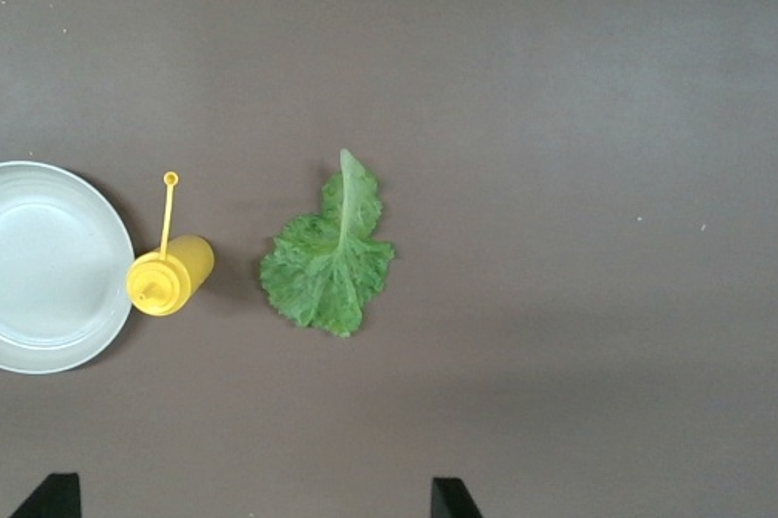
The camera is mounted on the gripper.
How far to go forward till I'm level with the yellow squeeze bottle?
~26.2 cm
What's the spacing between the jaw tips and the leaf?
~39.7 cm
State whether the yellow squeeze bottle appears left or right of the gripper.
Left
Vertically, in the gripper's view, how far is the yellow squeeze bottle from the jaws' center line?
Up by 2.7 cm
